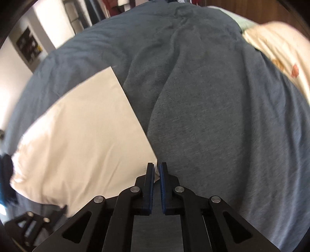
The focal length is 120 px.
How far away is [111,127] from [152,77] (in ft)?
0.32

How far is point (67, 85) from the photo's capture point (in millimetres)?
230

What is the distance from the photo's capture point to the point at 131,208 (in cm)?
5.9

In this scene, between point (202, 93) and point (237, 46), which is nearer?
point (202, 93)

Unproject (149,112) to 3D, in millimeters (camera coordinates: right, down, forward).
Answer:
(-9, -26, 151)

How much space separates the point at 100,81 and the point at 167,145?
17.9 cm

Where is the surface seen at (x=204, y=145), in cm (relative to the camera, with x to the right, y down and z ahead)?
(5.2, 1.3, 12.1)

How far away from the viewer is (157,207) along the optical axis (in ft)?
0.34

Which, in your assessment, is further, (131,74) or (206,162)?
(131,74)

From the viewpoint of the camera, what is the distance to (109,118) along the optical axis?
0.16 m

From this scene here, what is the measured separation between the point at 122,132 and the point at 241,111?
6.21 inches

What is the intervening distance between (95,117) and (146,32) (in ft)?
1.08

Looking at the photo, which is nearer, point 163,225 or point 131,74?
point 163,225

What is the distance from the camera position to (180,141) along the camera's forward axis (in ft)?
0.42

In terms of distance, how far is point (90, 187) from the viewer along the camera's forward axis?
0.13 metres

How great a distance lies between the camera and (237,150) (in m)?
0.11

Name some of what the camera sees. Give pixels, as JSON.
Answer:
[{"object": "pillow", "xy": [280, 48]}]

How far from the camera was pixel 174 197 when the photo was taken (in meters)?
0.07
